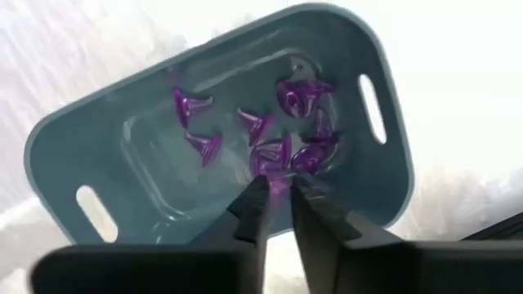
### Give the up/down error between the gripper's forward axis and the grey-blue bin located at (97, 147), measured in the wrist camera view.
0.5 cm up

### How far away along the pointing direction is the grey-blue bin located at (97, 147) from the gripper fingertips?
3.7 cm

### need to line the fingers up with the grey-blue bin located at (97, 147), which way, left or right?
left

